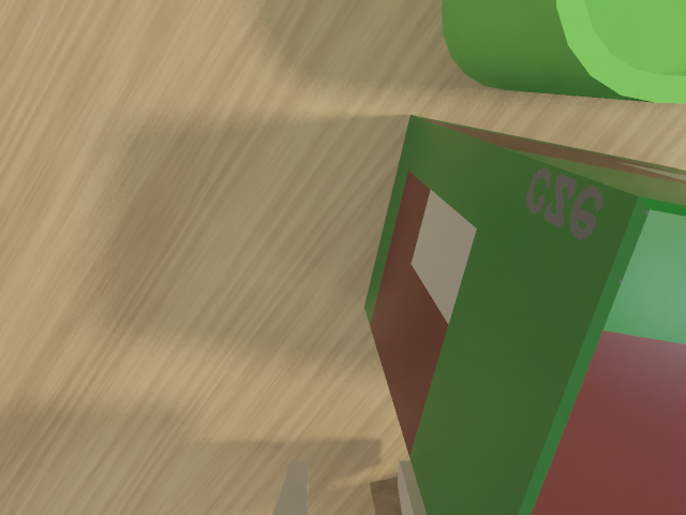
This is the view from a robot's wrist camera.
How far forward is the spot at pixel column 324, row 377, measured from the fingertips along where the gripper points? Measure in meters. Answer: 0.010
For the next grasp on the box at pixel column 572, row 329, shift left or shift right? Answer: right
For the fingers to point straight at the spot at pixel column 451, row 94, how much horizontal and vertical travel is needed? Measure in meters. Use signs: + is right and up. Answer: (0.023, 0.103)
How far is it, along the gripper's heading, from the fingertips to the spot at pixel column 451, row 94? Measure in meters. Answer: 0.014
